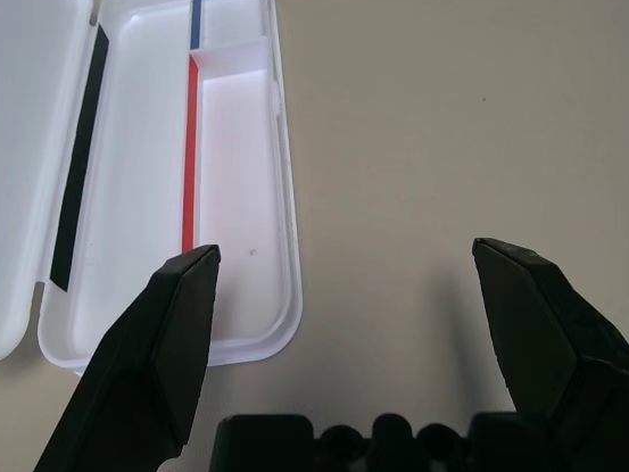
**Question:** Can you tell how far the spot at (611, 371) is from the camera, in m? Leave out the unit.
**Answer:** 0.071

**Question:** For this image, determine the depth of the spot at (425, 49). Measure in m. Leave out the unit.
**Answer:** 0.203

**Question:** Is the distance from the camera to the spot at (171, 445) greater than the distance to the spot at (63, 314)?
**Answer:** No

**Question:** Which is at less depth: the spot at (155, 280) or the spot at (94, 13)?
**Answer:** spot at (155, 280)

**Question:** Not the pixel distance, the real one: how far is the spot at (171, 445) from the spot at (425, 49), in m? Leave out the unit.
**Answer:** 0.187

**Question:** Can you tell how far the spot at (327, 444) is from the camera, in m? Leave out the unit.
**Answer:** 0.063

